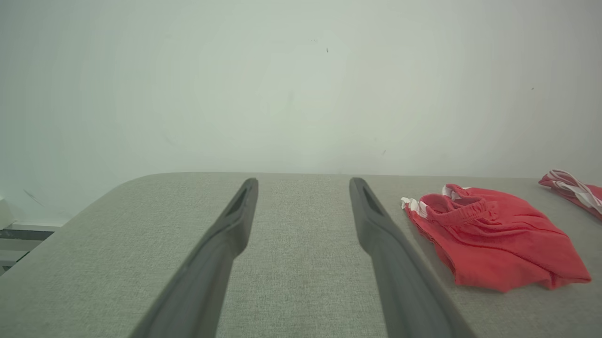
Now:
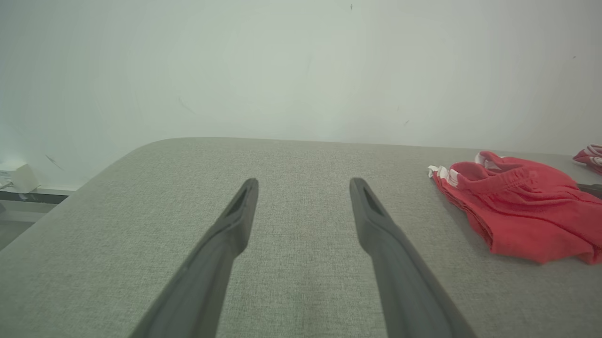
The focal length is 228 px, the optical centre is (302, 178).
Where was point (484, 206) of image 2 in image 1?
[449, 238]
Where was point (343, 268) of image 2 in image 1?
[318, 306]
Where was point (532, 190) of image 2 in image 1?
[490, 222]
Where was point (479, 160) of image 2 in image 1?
[445, 192]
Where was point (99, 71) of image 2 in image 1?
[85, 108]
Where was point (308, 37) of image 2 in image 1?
[288, 78]
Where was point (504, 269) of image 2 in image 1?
[470, 299]
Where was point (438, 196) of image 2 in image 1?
[409, 228]
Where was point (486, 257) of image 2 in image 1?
[453, 287]
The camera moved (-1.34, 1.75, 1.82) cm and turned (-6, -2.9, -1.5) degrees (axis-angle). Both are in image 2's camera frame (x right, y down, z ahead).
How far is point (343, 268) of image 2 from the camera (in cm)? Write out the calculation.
Match in image 1: (318, 306)
Lens distortion: small
Without the rotation = (318, 306) rotated by (6, 2.9, 1.5) degrees = (326, 277)
Disparity in x = 326 − 343 = -17 px
Pixels from centre = 326 − 302 = 24 px
Depth = (focal length × move right − pixels from centre × move ahead) / disparity = (228 × (-1.34) − 24 × 1.82) / (-17) = (-305.52 − 43.68) / (-17) = -349.2 / (-17) = 20.5 cm
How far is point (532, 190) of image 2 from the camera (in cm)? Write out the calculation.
Match in image 1: (490, 222)
Lens distortion: too large to triangulate
Depth by eye ≈ 22.4 cm
